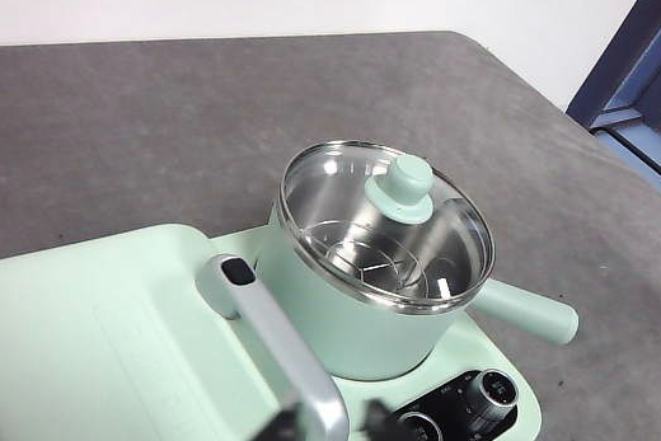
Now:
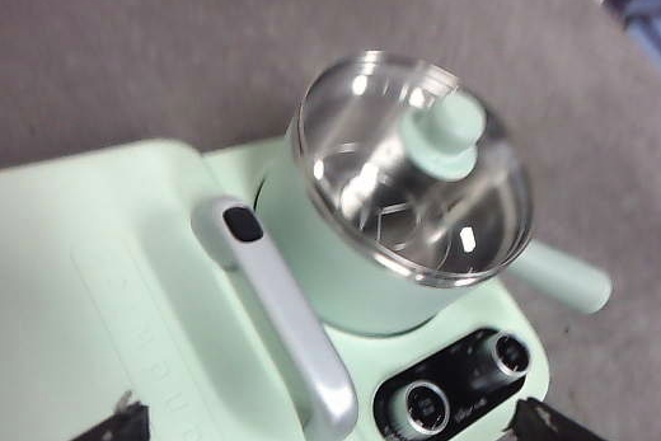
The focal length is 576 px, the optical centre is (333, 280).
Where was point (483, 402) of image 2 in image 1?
[478, 437]
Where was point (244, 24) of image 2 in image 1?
[240, 146]
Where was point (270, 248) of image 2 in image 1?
[262, 290]
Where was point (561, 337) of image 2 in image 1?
[556, 389]
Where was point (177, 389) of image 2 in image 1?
[186, 418]
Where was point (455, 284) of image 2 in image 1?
[428, 310]
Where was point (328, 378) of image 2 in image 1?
[318, 390]
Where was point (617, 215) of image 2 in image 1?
[595, 278]
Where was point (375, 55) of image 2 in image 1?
[341, 143]
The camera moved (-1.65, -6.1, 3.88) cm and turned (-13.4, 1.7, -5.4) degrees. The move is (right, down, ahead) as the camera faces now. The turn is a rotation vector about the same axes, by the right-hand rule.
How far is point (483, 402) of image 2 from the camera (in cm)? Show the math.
Same point in image 1: (478, 437)
Lens distortion: small
With the camera's turn undone = (478, 437) rotated by (13.4, -1.7, 5.4) degrees = (446, 310)
Disparity in y = 310 - 402 = -92 px
Pixels from centre = 310 - 280 = 30 px
Depth = (focal length * move down - pixels from centre * move ahead) / disparity = (576 * (-6.1) - 30 * 3.88) / (-92) = (-3513.6 - 116.4) / (-92) = -3630 / (-92) = 39.5 cm
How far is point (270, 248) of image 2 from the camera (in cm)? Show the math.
Same point in image 1: (262, 290)
Lens distortion: small
With the camera's turn undone = (262, 290) rotated by (13.4, -1.7, 5.4) degrees = (248, 145)
Disparity in y = 145 - 248 = -103 px
Pixels from centre = 145 - 280 = -135 px
Depth = (focal length * move down - pixels from centre * move ahead) / disparity = (576 * (-6.1) - (-135) * 3.88) / (-103) = (-3513.6 - (-523.8)) / (-103) = -2989.8 / (-103) = 29.0 cm
